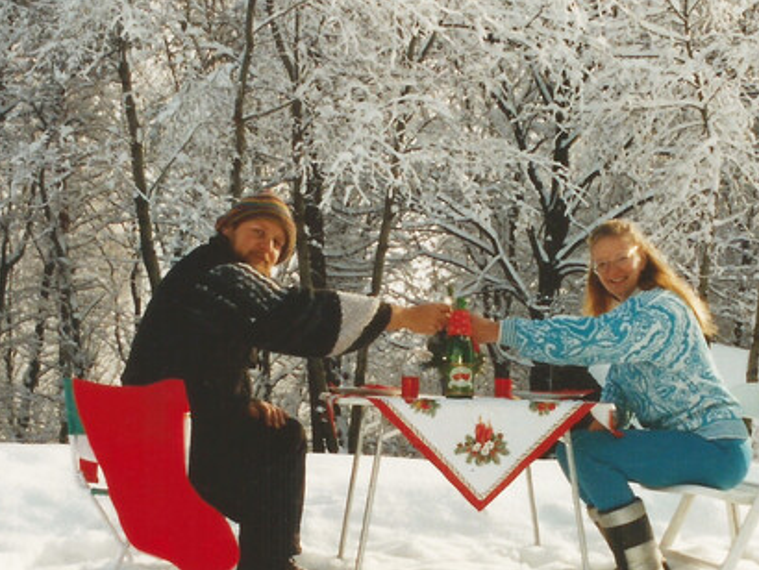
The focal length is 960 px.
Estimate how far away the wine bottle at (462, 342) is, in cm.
360.7
